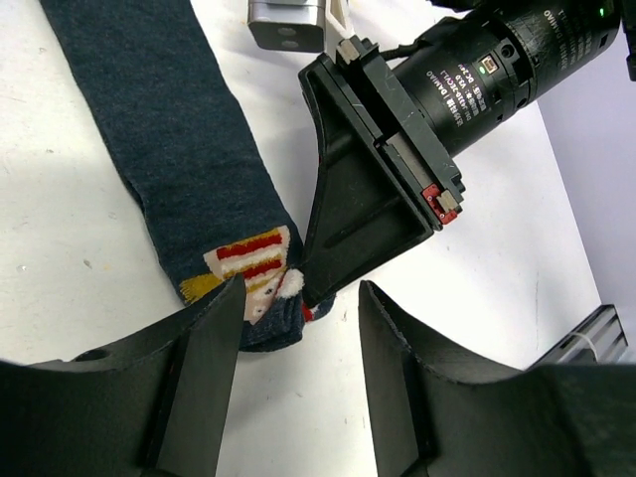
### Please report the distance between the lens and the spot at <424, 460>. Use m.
approx. 0.067 meters

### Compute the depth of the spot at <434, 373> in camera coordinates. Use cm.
approx. 6.3 centimeters

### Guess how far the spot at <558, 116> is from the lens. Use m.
approx. 0.640 meters

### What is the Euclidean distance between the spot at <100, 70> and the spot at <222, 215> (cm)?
approx. 8.9 centimeters

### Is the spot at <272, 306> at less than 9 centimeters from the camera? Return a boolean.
false

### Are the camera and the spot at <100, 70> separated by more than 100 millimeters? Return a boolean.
true

